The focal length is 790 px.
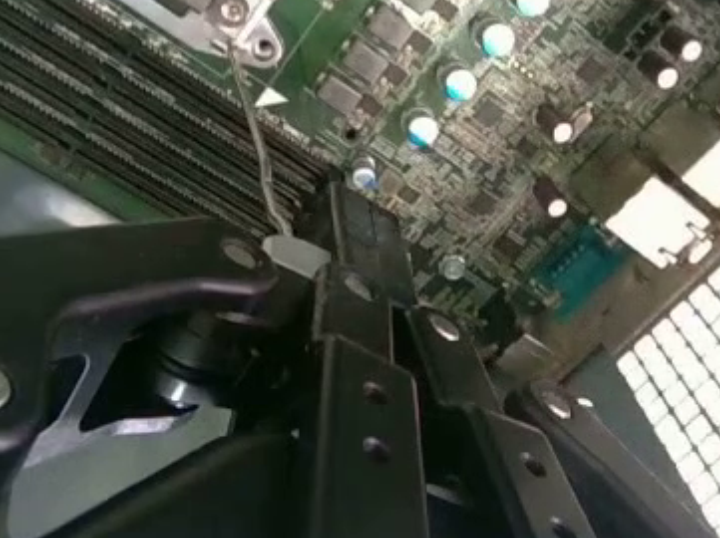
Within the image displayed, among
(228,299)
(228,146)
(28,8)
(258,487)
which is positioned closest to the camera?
(258,487)

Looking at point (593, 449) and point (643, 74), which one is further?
point (643, 74)

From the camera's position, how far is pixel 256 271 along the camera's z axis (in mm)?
110

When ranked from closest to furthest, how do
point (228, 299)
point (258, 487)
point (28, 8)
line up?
1. point (258, 487)
2. point (228, 299)
3. point (28, 8)

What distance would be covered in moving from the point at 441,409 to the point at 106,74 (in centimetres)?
14.1

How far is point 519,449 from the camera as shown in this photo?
3.78 inches

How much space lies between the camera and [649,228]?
20.7cm

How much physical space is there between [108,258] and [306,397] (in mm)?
29

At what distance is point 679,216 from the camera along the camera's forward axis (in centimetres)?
20.6

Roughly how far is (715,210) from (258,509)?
6.62 inches

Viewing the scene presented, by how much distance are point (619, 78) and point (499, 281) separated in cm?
6.8

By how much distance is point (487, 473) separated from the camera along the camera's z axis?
0.091 meters

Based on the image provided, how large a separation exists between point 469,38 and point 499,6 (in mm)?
11

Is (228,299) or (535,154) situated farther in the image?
(535,154)

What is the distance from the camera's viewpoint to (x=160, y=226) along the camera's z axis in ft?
0.348

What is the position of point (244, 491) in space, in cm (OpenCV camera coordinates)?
(-1.2, 2.2, 7.8)

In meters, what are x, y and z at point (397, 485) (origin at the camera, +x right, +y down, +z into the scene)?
(0.004, 0.022, 0.079)

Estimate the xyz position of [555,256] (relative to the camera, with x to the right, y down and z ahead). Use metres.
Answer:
(0.058, -0.004, 0.241)

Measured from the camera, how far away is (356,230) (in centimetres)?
14.7

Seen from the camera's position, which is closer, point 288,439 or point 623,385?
point 288,439

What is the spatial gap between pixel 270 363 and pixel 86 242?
0.032 m

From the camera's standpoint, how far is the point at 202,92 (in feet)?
0.678

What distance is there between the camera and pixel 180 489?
0.074 metres
